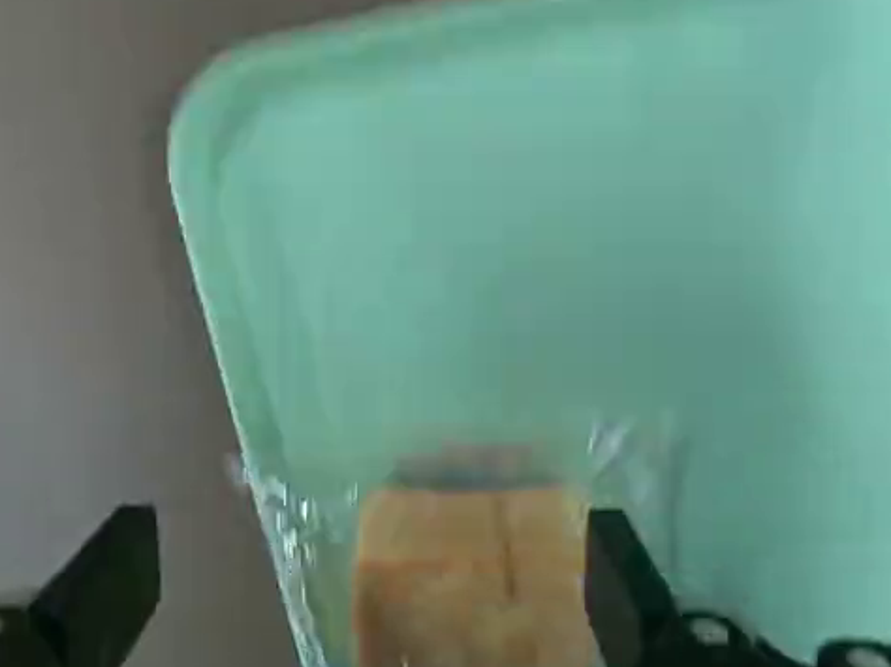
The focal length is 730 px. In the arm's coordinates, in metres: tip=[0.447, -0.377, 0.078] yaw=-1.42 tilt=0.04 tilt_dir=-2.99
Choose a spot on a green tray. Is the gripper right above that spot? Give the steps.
Green tray: pixel (694, 183)
Where the gripper would land: (392, 401)
Gap right in the picture: about 0.091 m
Gap up in the picture: about 0.068 m
Picture right, in the arm's axes = (cos(yaw), sin(yaw)) = (cos(-1.42), sin(-1.42)) = (0.150, -0.989)
Picture up, in the arm's axes = (-sin(yaw), cos(yaw)) = (0.989, 0.150)
Move = gap right * picture right + gap up * picture up = 0.091 * (0.150, -0.989) + 0.068 * (0.989, 0.150) = (0.081, -0.080) m
New position = tip + move = (0.447, -0.377) + (0.081, -0.080) = (0.528, -0.457) m
Distance to move = sqrt(0.081^2 + (-0.080)^2) = 0.114 m
Lined up (within 0.02 m)? 0.114 >= 0.02, so no
